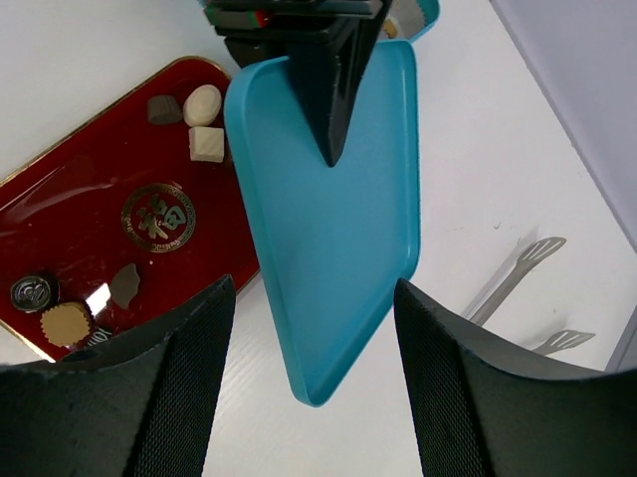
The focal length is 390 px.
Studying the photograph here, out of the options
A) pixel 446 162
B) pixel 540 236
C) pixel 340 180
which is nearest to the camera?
pixel 340 180

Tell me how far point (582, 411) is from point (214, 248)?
303mm

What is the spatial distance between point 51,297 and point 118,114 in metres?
0.141

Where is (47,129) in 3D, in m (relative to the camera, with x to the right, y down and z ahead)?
(-0.198, -0.079, 0.279)

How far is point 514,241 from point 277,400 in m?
0.345

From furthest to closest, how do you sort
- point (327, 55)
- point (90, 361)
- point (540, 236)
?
point (540, 236)
point (327, 55)
point (90, 361)

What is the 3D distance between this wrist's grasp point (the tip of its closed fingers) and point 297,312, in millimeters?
62

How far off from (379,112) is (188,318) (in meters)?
0.208

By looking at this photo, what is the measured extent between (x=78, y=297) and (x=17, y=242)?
0.054 meters

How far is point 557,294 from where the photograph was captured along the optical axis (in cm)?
52.0

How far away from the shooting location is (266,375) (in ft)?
1.117

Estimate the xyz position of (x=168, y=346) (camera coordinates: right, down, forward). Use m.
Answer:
(-0.033, 0.024, 0.084)

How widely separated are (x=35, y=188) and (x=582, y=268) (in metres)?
0.642

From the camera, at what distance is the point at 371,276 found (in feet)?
0.950

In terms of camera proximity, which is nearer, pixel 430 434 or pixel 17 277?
pixel 430 434

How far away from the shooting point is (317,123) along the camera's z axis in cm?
19.1

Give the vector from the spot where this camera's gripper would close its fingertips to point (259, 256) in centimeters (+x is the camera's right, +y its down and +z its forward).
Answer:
(-2.4, -1.0, 2.1)

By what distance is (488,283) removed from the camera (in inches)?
18.20

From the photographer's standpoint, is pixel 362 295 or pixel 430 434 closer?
pixel 430 434

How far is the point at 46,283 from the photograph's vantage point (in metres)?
0.262

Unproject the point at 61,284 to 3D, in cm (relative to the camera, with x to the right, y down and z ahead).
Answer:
(-18.5, 3.3, 27.6)

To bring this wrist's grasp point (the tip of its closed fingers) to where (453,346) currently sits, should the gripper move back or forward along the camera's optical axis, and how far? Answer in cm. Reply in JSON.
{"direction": "back", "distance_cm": 6.6}

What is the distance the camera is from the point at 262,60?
0.171 metres

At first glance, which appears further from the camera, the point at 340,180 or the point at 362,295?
the point at 362,295

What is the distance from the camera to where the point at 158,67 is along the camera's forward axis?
31.5 centimetres

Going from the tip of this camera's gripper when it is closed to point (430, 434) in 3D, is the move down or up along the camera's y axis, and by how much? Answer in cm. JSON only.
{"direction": "down", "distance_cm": 3.3}

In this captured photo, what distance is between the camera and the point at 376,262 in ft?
0.967
